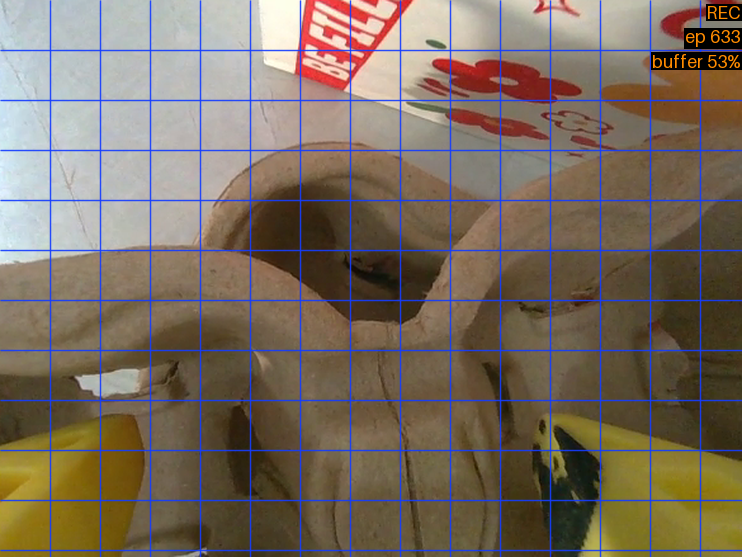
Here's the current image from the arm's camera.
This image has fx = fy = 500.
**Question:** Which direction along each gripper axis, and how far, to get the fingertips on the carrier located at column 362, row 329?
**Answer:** 0.4 centimeters to the right, 2.3 centimeters up, 0.3 centimeters forward

